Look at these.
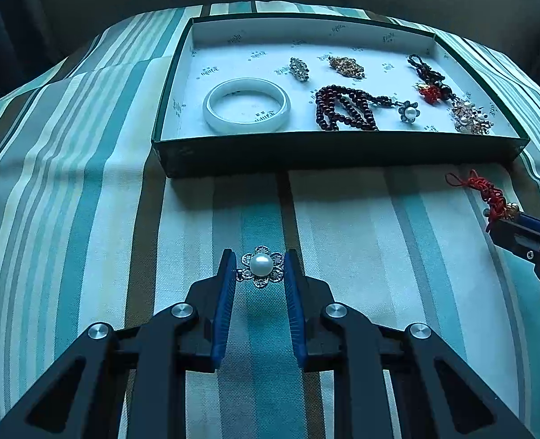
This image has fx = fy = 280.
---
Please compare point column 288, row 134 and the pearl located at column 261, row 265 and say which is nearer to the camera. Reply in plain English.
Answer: It looks like the pearl located at column 261, row 265 is nearer.
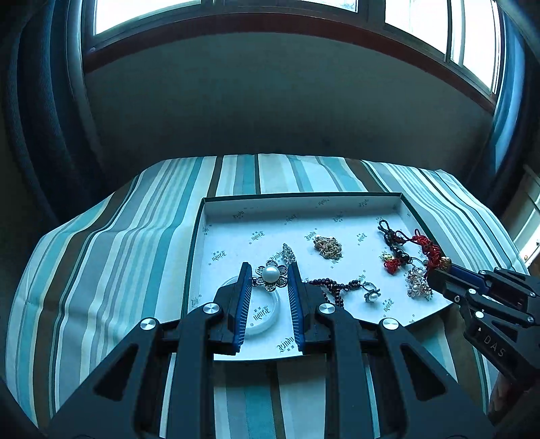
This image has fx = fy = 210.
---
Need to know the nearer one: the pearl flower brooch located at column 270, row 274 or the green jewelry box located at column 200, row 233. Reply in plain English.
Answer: Pretty sure it's the pearl flower brooch.
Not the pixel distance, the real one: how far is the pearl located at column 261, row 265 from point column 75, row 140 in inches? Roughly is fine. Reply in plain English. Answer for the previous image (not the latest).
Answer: ~8 in
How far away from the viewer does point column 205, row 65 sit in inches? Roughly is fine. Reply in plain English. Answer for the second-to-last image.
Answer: Estimated at 10 in.
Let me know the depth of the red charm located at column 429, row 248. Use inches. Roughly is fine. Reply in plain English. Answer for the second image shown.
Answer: Looks like 6 in.
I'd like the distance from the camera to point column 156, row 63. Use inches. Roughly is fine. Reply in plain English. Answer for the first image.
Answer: I'd say 10 in.
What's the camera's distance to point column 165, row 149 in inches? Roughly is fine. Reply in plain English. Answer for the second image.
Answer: Point column 165, row 149 sits about 26 in away.
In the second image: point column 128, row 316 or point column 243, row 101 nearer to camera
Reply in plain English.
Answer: That's point column 128, row 316.
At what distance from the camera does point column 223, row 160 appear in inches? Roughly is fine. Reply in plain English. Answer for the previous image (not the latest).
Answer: Roughly 6 in from the viewpoint.
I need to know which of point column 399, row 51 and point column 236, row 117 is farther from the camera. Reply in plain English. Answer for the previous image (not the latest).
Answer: That's point column 399, row 51.
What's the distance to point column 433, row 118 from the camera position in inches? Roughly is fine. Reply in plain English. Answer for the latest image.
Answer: I'd estimate 25 in.
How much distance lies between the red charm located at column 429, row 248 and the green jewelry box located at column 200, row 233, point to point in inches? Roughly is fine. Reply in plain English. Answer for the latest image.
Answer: Around 10 in, point to point.
